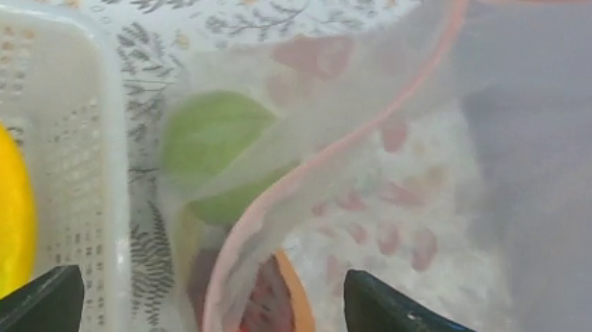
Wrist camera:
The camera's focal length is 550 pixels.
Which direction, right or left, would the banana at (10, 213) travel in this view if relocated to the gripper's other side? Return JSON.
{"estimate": "right"}
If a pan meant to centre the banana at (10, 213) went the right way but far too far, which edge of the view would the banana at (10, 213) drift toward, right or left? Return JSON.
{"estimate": "right"}
